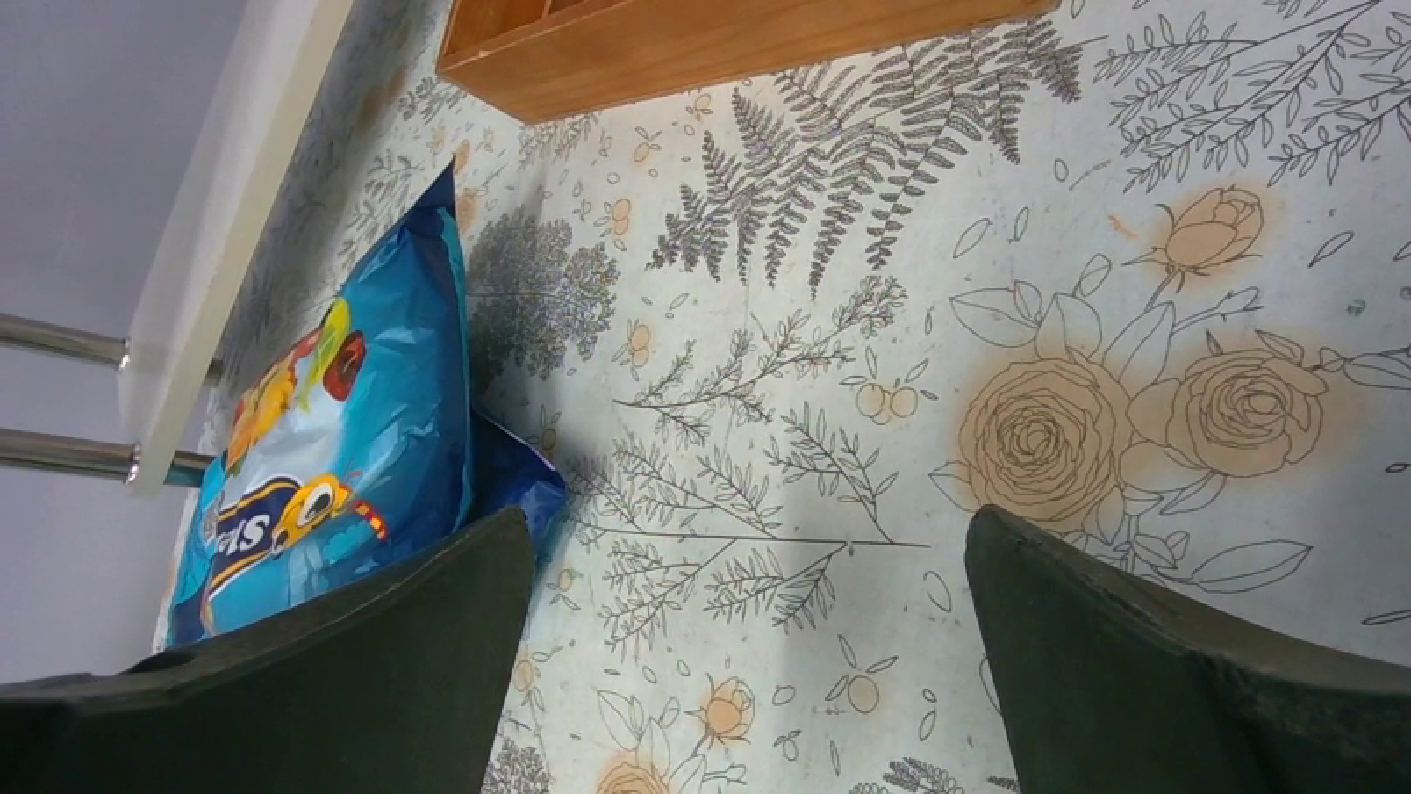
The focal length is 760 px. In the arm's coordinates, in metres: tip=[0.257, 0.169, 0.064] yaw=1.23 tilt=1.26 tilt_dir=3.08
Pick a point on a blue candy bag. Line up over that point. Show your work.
Blue candy bag: at (337, 478)
Spot straight below the gripper: (905, 550)
Error right in the picture ≈ -0.192 m
Error up in the picture ≈ 0.036 m
Picture right, in the arm's axes = (cos(yaw), sin(yaw)) = (cos(1.23), sin(1.23)) = (0.334, 0.942)
Picture up, in the arm's axes = (-sin(yaw), cos(yaw)) = (-0.942, 0.334)
Move = error right × picture right + error up × picture up = -0.192 × (0.334, 0.942) + 0.036 × (-0.942, 0.334) = (-0.098, -0.169) m
New position = tip + move = (0.257, 0.169) + (-0.098, -0.169) = (0.159, 0.000) m
Length of the move = √((-0.098)² + (-0.169)²) = 0.195 m
Lined up to begin with (within 0.02 m)? 0.195 ≥ 0.02, so no
